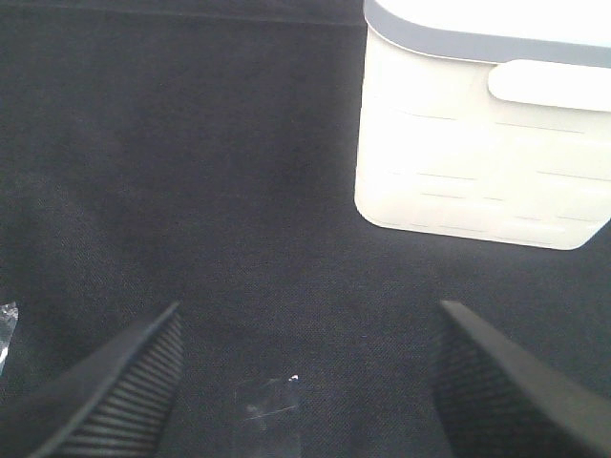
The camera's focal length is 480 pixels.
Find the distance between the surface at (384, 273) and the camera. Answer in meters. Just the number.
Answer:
0.409
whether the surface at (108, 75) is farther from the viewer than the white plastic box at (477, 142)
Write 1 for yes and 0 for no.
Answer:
1
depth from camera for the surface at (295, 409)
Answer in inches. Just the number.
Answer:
13.2
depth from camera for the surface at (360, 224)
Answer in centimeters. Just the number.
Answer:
44.1
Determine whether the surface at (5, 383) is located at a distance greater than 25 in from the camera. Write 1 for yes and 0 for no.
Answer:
0
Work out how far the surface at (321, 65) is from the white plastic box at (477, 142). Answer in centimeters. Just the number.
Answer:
31.2
